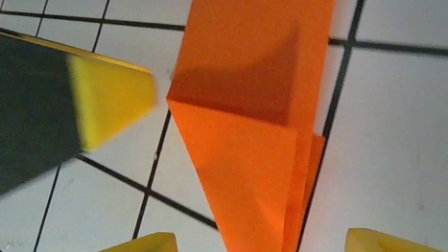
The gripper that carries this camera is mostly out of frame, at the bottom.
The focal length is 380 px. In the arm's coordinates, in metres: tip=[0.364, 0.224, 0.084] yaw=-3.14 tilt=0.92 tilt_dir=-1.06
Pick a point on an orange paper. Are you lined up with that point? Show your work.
Orange paper: pixel (244, 95)
Where the gripper would land, going straight down: (357, 241)
Offset right in the image: about -0.051 m
Offset up in the image: about 0.071 m
Image right, in the arm's axes = (cos(yaw), sin(yaw)) = (cos(-3.14), sin(-3.14)) = (-1.000, -0.002)
Image up, in the arm's axes = (-sin(yaw), cos(yaw)) = (0.002, -1.000)
Move = offset right * image right + offset up * image up = -0.051 * (-1.000, -0.002) + 0.071 * (0.002, -1.000) = (0.051, -0.071) m
Goal = tip + move = (0.364, 0.224) + (0.051, -0.071) = (0.415, 0.153) m
Length of the move = sqrt(0.051^2 + (-0.071)^2) = 0.087 m
Lined up (within 0.02 m)? 0.087 >= 0.02, so no
